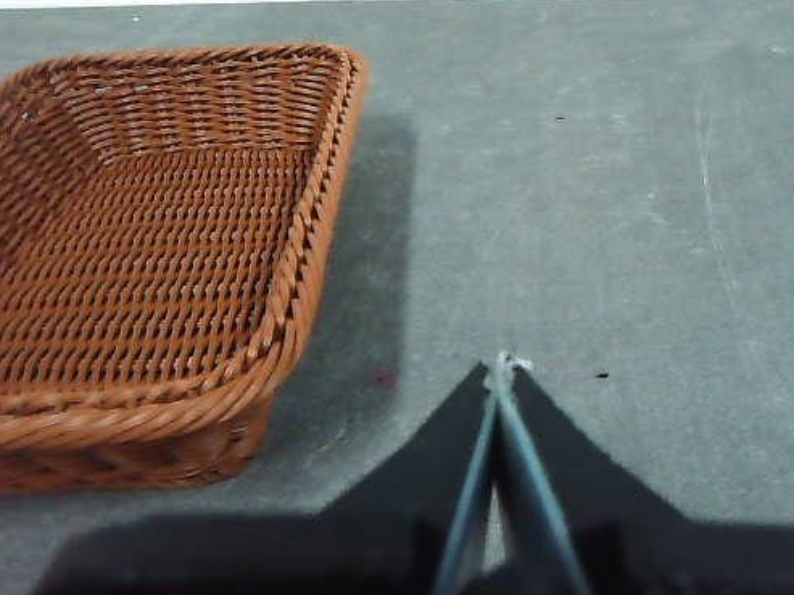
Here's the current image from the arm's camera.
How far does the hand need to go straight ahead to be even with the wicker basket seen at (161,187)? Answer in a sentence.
Looking down the gripper's axis, the fingertips are behind the wicker basket seen at (161,187) by 25.6 cm.
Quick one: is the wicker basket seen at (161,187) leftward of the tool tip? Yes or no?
yes
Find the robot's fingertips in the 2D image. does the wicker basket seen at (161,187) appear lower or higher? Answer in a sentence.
In the 2D image, the wicker basket seen at (161,187) appears higher than the robot's fingertips.
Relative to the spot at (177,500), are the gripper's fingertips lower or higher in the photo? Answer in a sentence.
In the photo, the gripper's fingertips appear higher than the spot at (177,500).
